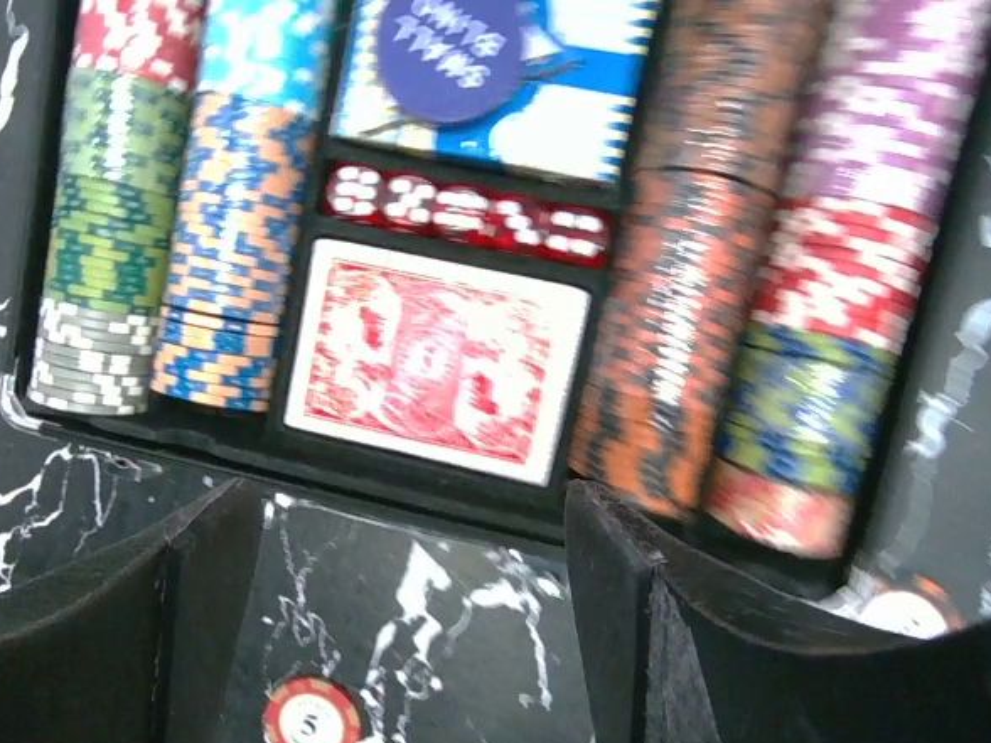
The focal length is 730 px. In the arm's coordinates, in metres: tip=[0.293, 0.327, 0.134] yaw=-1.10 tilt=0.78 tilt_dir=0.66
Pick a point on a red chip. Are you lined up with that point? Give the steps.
Red chip: pixel (312, 716)
Spot straight below the gripper: (470, 434)
Offset right in the image ≈ -0.068 m
Offset up in the image ≈ -0.120 m
Image right, in the arm's axes = (cos(yaw), sin(yaw)) = (cos(-1.10), sin(-1.10)) = (0.454, -0.891)
Image up, in the arm's axes = (-sin(yaw), cos(yaw)) = (0.891, 0.454)
Move = offset right * image right + offset up * image up = -0.068 * (0.454, -0.891) + (-0.120) * (0.891, 0.454) = (-0.138, 0.006) m
Goal = tip + move = (0.293, 0.327) + (-0.138, 0.006) = (0.155, 0.333) m
Length of the move = sqrt((-0.138)^2 + 0.006^2) = 0.138 m
Lined up (within 0.02 m)? 0.138 >= 0.02, so no
